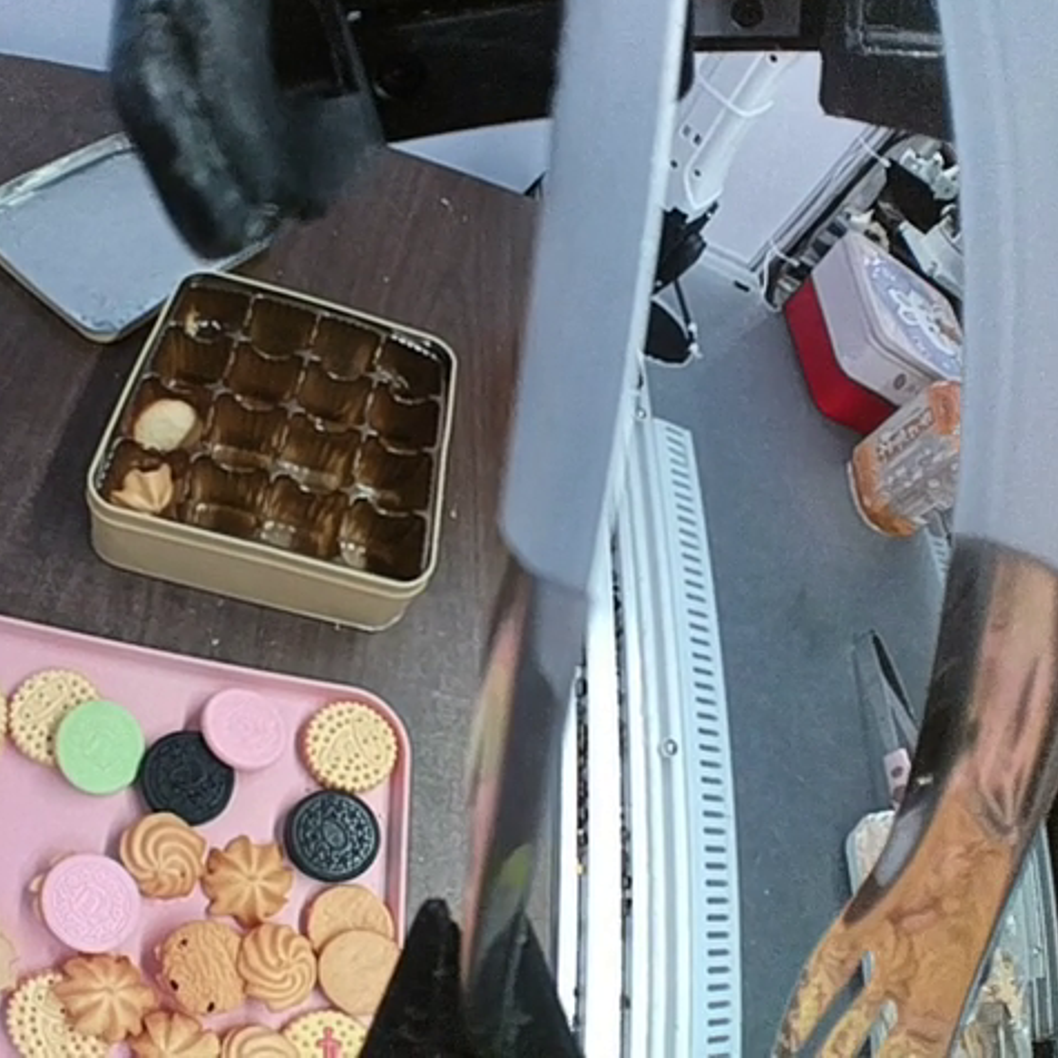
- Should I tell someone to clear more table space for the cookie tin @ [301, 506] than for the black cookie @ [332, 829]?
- Yes
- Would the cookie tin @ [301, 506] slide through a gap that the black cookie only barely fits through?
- No
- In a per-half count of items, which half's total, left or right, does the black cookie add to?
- Left
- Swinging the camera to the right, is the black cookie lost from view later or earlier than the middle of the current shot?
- Earlier
